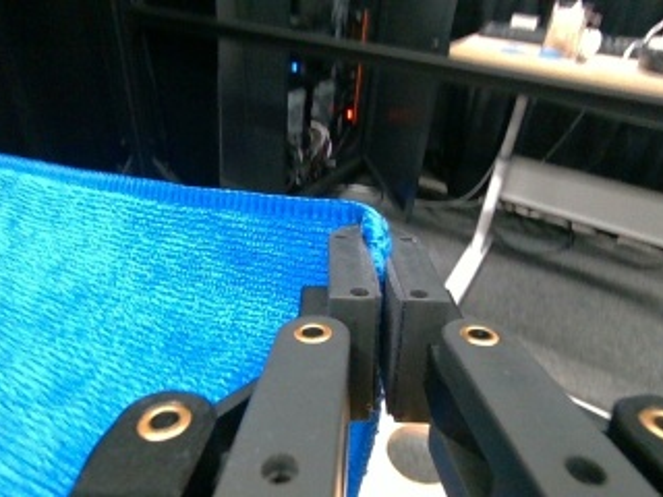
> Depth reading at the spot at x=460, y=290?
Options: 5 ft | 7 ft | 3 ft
5 ft
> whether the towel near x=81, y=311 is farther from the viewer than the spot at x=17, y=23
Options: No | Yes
No
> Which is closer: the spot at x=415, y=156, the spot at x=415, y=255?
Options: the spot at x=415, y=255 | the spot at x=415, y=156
the spot at x=415, y=255
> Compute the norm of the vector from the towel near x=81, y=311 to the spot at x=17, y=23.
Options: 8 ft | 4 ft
4 ft
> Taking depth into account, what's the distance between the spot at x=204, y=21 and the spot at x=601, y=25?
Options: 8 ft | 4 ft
4 ft
